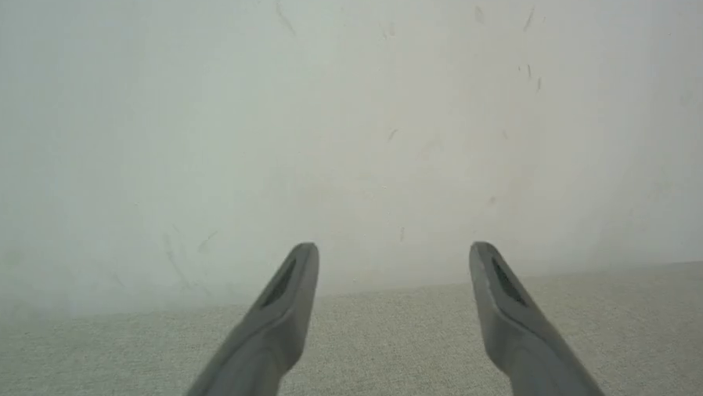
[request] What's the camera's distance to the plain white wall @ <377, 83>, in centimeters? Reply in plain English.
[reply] In this image, the depth of the plain white wall @ <377, 83> is roughly 42.0 cm.
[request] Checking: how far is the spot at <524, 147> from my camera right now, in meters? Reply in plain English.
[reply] The estimated depth of the spot at <524, 147> from the camera is 0.481 m.
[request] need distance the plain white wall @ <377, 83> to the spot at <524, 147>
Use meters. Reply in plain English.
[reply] The straight-line distance between the plain white wall @ <377, 83> and the spot at <524, 147> is 0.212 m.
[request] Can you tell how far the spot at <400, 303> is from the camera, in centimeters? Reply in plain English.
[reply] Along the camera's viewing axis, the spot at <400, 303> is 33.3 cm out.
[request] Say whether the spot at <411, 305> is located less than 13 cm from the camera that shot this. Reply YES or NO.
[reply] NO.
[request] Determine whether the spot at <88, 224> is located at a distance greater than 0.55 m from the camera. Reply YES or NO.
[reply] NO.
